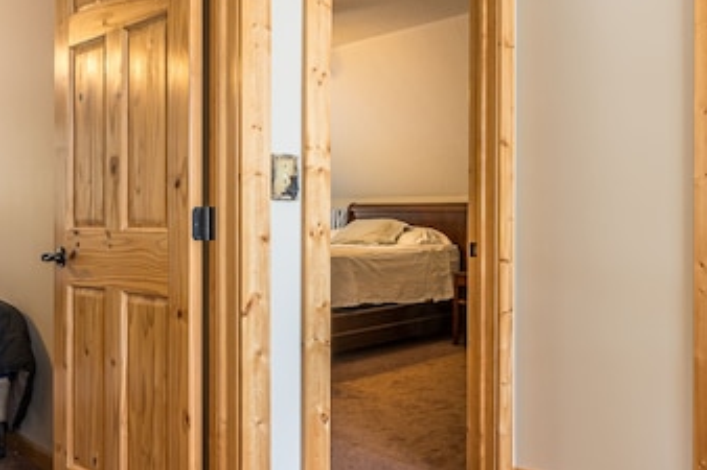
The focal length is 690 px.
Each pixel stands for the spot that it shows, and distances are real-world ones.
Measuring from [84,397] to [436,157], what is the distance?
433cm

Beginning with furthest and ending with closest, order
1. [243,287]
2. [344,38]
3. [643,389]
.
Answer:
[344,38] > [643,389] > [243,287]

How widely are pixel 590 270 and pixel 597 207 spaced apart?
228mm

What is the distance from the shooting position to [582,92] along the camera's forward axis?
7.97ft

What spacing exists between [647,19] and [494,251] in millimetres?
989

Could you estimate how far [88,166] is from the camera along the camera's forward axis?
235 cm

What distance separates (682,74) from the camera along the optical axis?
216 cm

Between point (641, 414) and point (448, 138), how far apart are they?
159 inches

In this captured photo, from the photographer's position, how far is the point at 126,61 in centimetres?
217

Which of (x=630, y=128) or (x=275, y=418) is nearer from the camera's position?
(x=275, y=418)

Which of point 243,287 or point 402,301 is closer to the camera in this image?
point 243,287

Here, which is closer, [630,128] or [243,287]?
[243,287]

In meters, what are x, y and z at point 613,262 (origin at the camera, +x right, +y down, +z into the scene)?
(0.92, 0.10, 2.37)

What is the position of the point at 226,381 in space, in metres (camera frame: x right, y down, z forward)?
(-0.32, 0.38, 1.86)

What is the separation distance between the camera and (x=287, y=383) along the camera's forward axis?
1.96 m

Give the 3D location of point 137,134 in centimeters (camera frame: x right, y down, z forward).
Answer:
(-63, -30, 212)

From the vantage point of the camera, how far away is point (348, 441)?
3357 mm

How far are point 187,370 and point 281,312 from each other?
284 millimetres

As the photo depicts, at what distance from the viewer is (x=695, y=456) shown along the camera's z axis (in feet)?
7.07

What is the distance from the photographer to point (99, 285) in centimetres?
227

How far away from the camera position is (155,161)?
2.03m

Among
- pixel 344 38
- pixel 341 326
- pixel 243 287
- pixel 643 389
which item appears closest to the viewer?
pixel 243 287

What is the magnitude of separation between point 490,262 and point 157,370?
125 cm
